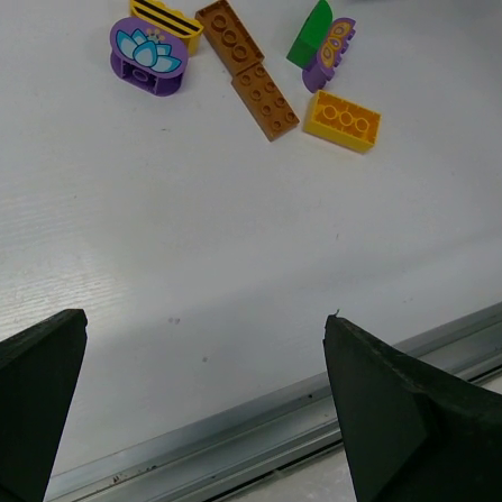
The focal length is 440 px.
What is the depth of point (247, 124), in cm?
38.8
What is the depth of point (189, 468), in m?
0.353
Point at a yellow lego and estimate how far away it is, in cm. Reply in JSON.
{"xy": [336, 120], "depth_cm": 39.0}
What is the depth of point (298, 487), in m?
0.358
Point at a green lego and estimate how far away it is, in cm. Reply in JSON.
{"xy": [316, 27], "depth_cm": 37.9}
